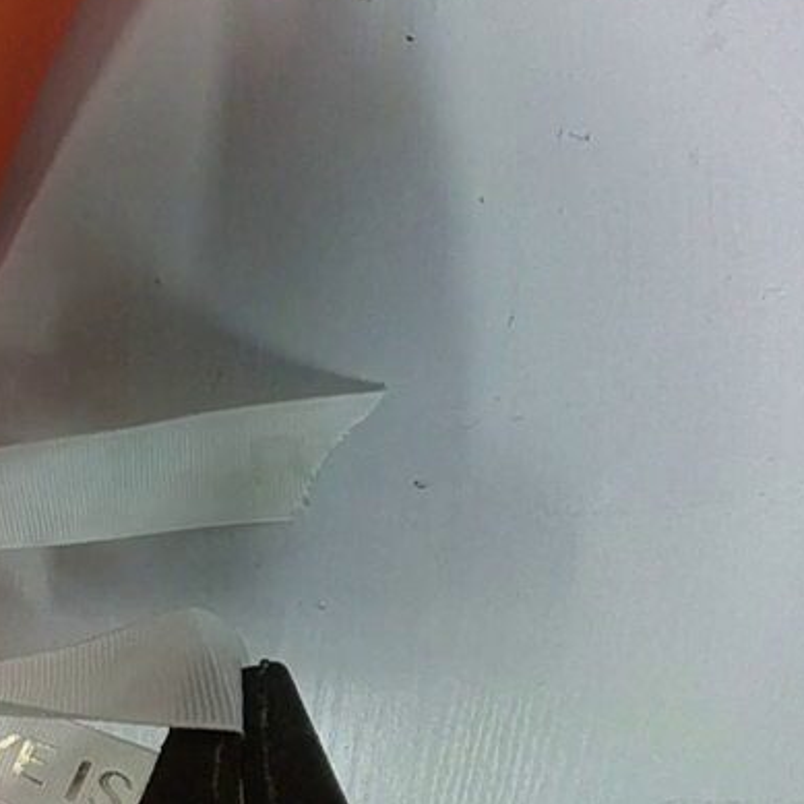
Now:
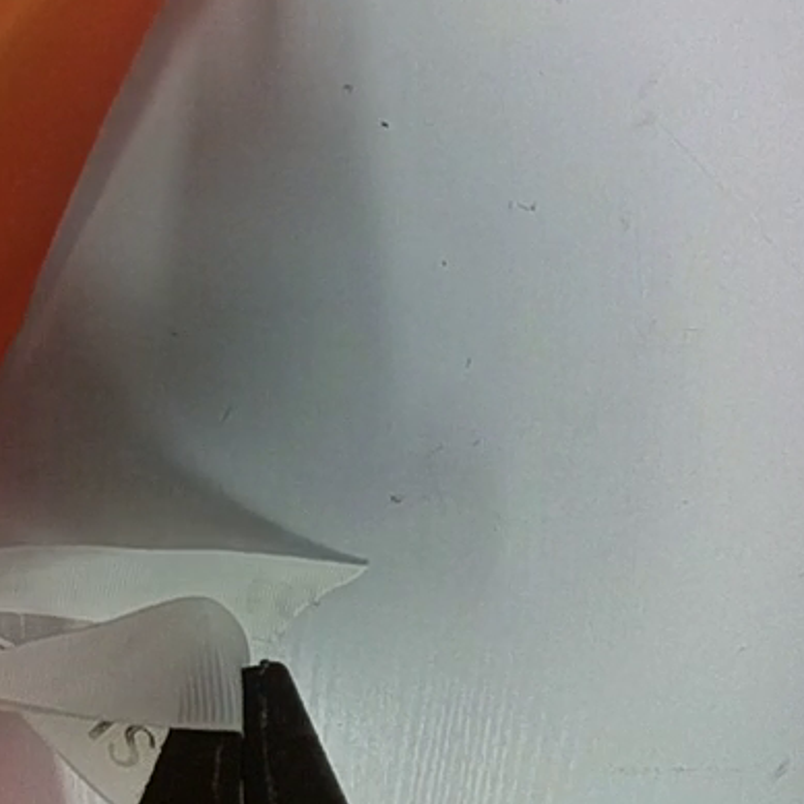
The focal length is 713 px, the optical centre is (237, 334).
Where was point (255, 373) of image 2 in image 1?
[252, 328]
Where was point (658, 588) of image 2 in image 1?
[725, 595]
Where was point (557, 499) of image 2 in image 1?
[612, 488]
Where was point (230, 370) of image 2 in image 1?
[223, 326]
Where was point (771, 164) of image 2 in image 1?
out of view
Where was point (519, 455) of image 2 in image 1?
[570, 434]
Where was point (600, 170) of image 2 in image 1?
[665, 97]
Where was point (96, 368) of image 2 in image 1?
[67, 323]
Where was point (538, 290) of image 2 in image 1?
[594, 235]
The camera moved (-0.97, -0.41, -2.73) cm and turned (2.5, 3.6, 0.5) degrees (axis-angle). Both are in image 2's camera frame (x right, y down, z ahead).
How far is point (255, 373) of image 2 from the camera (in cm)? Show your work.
In image 1: (252, 328)
Lens distortion: small
Corrected for the turn = (252, 328) rotated by (-2.5, -3.6, -0.5) degrees = (207, 359)
Disparity in x = 207 − 255 = -48 px
Pixels from centre = 207 − 237 = -30 px
Depth = (focal length × move right − pixels from centre × move ahead) / disparity = (713 × (-0.97) − (-30) × (-2.73)) / (-48) = (-691.61 − 81.9) / (-48) = -773.51 / (-48) = 16.1 cm
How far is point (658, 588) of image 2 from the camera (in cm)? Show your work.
In image 1: (725, 595)
Lens distortion: too large to triangulate
Depth by eye ≈ 15.3 cm
